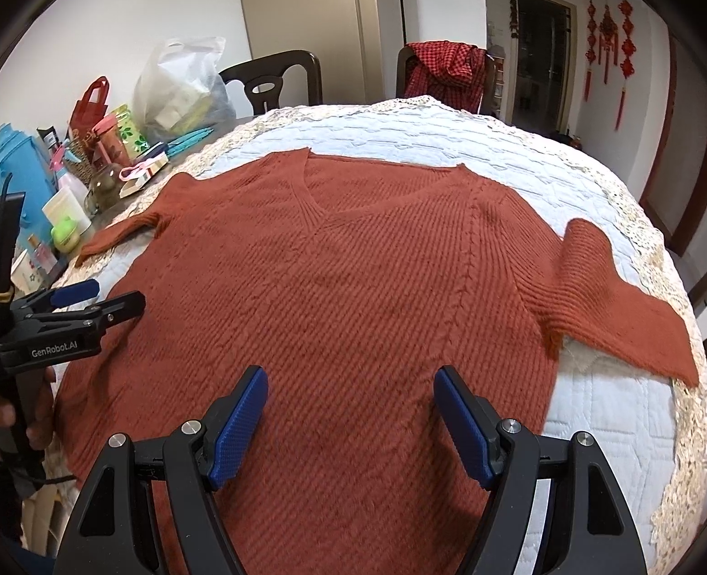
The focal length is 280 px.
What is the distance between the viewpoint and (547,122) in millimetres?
2335

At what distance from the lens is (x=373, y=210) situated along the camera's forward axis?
223 mm

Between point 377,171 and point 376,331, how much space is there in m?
0.192

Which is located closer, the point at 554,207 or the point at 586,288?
the point at 586,288

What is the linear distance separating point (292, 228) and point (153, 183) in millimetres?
422

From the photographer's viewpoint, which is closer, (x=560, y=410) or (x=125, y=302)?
(x=560, y=410)

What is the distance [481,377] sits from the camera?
124 millimetres

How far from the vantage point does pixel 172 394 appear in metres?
0.127

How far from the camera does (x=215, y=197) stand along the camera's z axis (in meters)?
0.265

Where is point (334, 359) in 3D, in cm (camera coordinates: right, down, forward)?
(-1.0, 3.7, 13.9)

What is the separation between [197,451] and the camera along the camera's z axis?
62 mm

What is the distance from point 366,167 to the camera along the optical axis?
28.2 cm

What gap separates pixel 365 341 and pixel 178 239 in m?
0.204

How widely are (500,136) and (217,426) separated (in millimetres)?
503

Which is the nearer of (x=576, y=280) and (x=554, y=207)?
(x=576, y=280)

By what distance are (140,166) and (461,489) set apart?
2.314ft

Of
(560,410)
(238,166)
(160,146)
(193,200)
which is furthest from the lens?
(160,146)

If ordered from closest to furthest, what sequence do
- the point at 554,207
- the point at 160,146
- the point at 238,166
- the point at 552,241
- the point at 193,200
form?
the point at 552,241
the point at 554,207
the point at 193,200
the point at 238,166
the point at 160,146

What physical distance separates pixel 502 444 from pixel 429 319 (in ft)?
0.295

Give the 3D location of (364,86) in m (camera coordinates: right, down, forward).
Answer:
(0.048, -0.801, 0.908)

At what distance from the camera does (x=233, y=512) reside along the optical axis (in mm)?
87

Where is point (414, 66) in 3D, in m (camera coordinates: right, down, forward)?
(0.234, -0.837, 0.796)

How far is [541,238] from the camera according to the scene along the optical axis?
19.1cm
